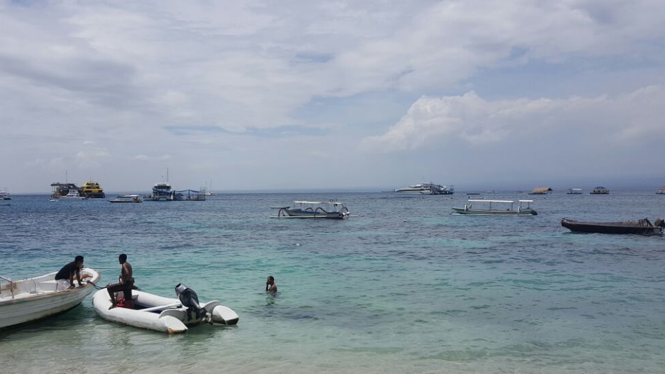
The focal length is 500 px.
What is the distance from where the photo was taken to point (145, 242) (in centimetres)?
3472

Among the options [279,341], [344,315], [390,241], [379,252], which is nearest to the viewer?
[279,341]

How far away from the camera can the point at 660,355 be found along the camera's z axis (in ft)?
35.4

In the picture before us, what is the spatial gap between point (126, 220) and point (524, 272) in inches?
1999

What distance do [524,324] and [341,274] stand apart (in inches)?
374

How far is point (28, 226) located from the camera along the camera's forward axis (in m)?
50.9

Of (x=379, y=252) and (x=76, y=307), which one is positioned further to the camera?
(x=379, y=252)

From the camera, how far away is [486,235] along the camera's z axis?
38.7 m

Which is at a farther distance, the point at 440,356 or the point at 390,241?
the point at 390,241

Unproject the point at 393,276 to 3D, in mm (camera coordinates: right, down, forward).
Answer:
(2535, 3764, 20909)

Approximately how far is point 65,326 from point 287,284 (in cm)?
824

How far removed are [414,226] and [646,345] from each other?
38240 mm

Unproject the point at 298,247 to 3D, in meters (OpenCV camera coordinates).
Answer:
(-2.14, 3.87, 31.74)

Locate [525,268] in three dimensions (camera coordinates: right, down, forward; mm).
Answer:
(8868, 3766, 23128)

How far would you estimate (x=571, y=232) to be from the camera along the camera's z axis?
40249mm

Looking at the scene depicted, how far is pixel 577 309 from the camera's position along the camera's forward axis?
49.5ft

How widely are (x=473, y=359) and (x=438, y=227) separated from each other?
3850 centimetres

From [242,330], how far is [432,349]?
4.76 m

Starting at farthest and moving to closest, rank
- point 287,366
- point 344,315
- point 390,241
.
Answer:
point 390,241
point 344,315
point 287,366

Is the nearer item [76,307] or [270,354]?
[270,354]

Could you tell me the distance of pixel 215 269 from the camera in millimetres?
22876

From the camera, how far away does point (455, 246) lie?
31.9m

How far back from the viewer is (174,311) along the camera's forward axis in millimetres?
12254
